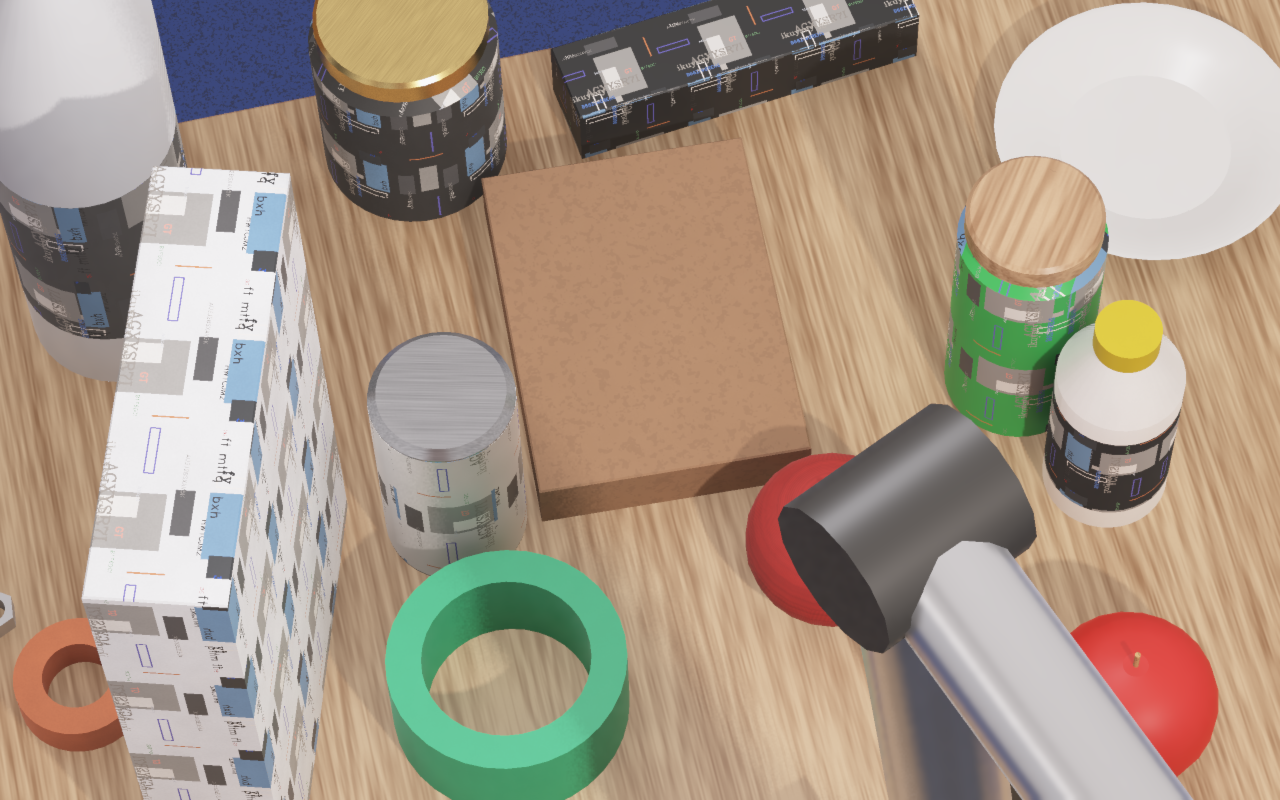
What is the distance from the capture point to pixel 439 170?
6.311 feet

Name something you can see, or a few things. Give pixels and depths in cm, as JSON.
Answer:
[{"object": "box", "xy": [643, 328], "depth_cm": 189.9}]

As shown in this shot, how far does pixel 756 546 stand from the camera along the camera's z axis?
181.6 centimetres

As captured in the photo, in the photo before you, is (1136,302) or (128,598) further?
(1136,302)

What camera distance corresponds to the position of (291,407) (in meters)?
1.68

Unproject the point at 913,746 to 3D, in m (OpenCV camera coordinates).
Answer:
(0.091, 0.116, 1.348)

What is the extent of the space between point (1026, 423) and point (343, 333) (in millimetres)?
330

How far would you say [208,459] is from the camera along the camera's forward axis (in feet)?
5.16

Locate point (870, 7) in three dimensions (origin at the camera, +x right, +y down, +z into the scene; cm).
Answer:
(11.3, -19.2, 197.8)

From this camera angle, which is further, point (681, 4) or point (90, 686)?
point (681, 4)

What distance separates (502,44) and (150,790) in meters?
1.41

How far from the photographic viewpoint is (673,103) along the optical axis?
1.97m

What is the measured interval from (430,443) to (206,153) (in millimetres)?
290

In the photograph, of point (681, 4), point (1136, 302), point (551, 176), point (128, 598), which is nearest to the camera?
point (128, 598)

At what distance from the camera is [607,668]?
5.878 feet

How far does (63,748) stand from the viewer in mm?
1828

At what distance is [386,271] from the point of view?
1.95m

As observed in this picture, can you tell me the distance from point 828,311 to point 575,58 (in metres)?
0.18
